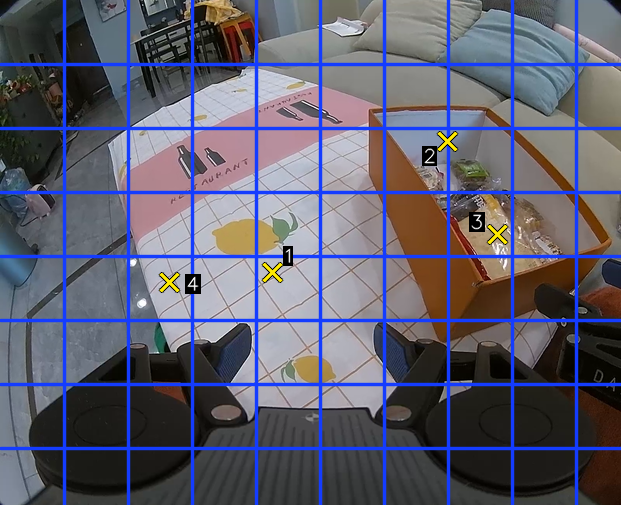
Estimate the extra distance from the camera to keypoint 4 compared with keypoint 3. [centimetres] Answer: Looks like 9.4 centimeters.
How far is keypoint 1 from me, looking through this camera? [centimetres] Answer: Roughly 35.4 centimeters.
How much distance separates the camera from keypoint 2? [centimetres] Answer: Approximately 40.5 centimeters.
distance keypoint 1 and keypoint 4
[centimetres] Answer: It comes to 15.0 centimeters.
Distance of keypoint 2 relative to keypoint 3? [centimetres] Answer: Around 21.1 centimeters.
